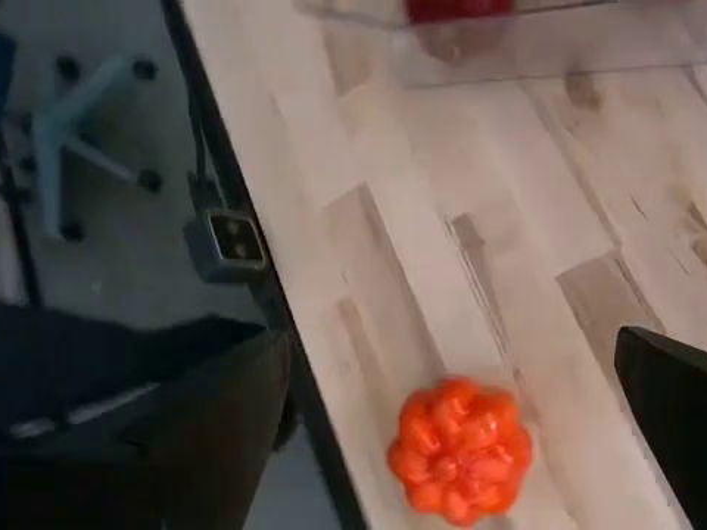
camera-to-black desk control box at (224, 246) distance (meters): 0.330
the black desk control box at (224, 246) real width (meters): 0.053
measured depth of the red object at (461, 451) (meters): 0.251
